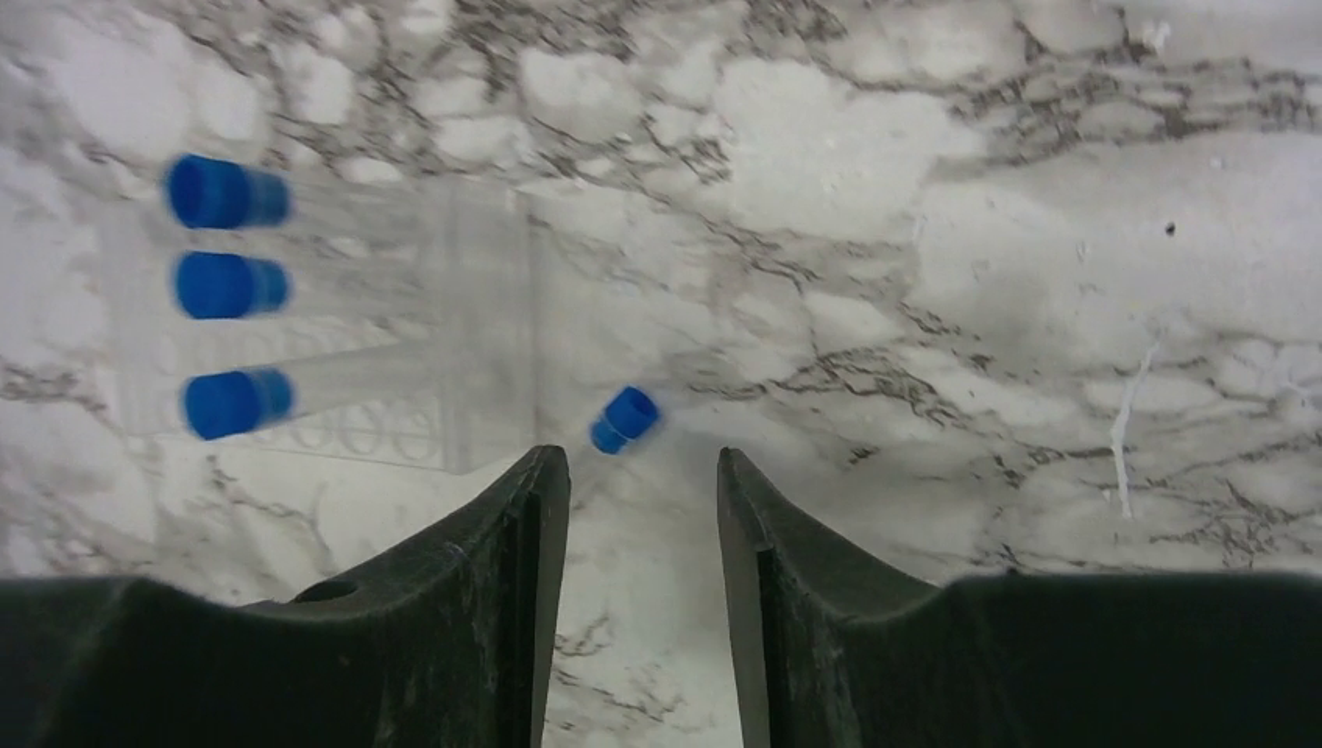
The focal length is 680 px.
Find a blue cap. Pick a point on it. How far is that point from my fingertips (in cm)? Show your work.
Where the fingertips would meet: pixel (640, 464), depth: about 14.9 cm
Blue cap: pixel (236, 401), depth: about 12.8 cm
Ahead = object depth - fingertip depth = 12.8 - 14.9 = -2.1 cm
Right of the fingertips: about -7.7 cm
Down from the fingertips: about -1.4 cm
Straight-line distance = sqrt(ahead^2 + right^2 + down^2) = sqrt((-2.1)^2 + (-7.7)^2 + (-1.4)^2) = 8.1 cm
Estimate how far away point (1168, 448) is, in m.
0.15
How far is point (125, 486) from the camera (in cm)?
27.8
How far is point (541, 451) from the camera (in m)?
0.14
